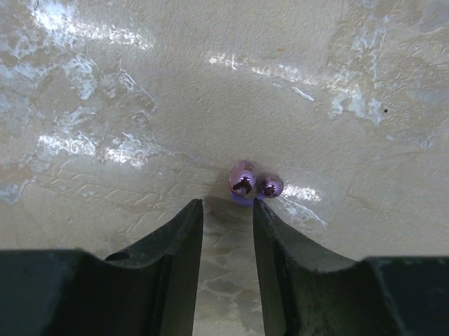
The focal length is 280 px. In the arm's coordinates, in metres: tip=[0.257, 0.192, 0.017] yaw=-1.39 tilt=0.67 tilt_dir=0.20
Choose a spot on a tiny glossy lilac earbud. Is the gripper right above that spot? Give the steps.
Tiny glossy lilac earbud: at (271, 185)
Going straight down, the gripper lands at: (227, 200)
Gap right in the image ≈ 0.024 m
Gap up in the image ≈ 0.011 m
Image right, in the arm's axes = (cos(yaw), sin(yaw)) = (cos(-1.39), sin(-1.39)) = (0.180, -0.984)
Image up, in the arm's axes = (-sin(yaw), cos(yaw)) = (0.984, 0.180)
Move = gap right × image right + gap up × image up = 0.024 × (0.180, -0.984) + 0.011 × (0.984, 0.180) = (0.015, -0.022) m
New position = tip + move = (0.257, 0.192) + (0.015, -0.022) = (0.272, 0.170) m
Length of the move = √(0.015² + (-0.022)²) = 0.027 m
Lined up (within 0.02 m)? 0.027 ≥ 0.02, so no
